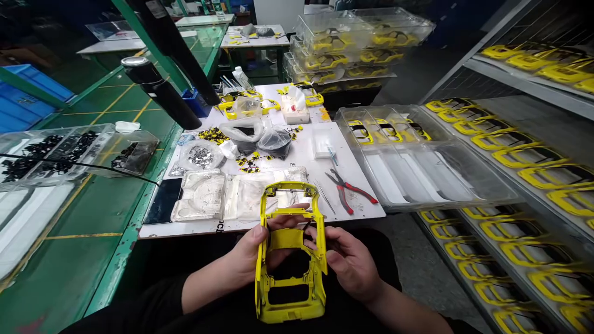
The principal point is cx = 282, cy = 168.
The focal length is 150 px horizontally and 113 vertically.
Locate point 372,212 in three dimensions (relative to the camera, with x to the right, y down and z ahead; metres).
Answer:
(0.230, 0.147, 0.372)

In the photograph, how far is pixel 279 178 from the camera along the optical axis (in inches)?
16.42

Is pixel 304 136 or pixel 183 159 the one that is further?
pixel 304 136

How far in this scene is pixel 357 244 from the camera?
0.233 meters

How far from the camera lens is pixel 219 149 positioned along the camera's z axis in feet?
1.524

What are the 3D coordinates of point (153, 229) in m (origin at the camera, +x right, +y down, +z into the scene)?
(-0.326, 0.204, 0.369)

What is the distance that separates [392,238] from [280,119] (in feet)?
4.064

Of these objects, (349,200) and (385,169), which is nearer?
(349,200)

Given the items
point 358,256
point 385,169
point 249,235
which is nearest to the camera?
point 249,235

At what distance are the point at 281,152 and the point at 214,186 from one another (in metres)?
0.234

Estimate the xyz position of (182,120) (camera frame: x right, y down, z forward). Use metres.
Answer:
(-0.377, -0.244, 0.552)

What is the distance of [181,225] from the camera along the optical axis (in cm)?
36.8

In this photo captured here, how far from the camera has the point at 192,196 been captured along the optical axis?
360mm

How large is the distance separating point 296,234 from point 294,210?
0.064 m

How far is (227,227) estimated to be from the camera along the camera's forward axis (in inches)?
14.11

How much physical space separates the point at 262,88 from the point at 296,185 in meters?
3.097

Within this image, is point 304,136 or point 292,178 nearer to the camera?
point 292,178

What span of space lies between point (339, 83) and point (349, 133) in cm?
66.7

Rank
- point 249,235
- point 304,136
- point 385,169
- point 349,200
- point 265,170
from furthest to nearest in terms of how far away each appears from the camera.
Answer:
point 385,169, point 304,136, point 265,170, point 349,200, point 249,235

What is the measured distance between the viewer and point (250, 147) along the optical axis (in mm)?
477

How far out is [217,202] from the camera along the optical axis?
0.361m

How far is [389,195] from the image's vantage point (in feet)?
1.784

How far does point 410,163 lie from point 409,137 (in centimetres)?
17.6
